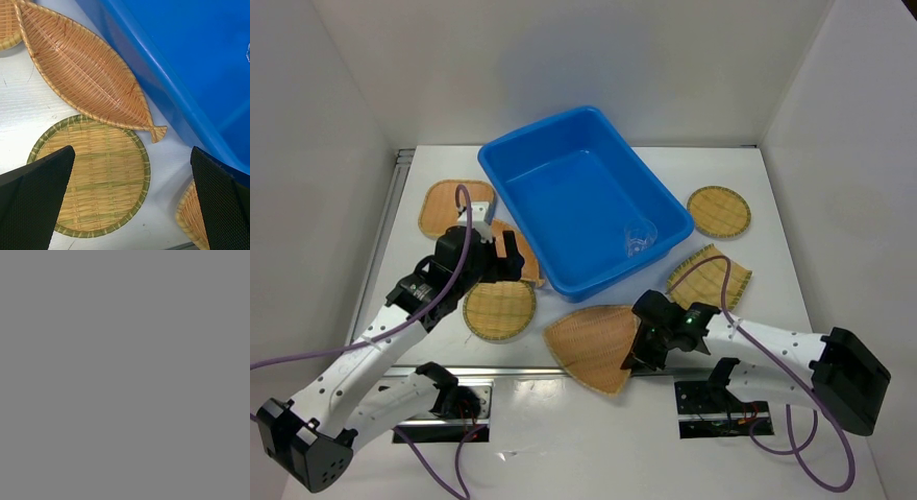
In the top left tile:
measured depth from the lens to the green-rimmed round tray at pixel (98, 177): 311 mm
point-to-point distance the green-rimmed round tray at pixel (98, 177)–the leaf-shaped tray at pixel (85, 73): 163 mm
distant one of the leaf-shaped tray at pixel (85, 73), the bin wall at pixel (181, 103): the leaf-shaped tray
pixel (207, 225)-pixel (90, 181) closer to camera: pixel (207, 225)
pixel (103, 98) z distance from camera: 326 mm
